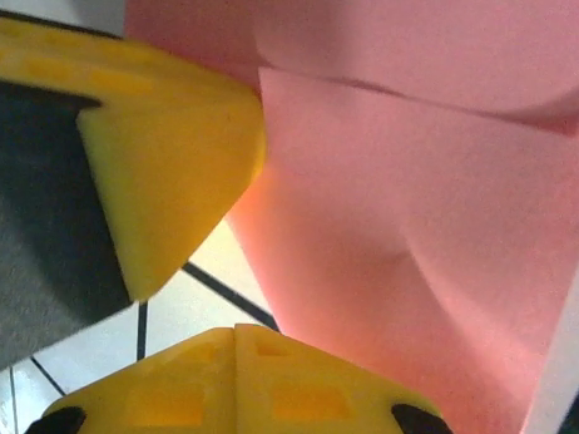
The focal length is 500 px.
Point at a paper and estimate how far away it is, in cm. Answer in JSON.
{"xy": [414, 233], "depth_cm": 8.4}
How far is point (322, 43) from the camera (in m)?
0.09
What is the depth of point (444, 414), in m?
0.09
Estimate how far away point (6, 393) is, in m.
0.26
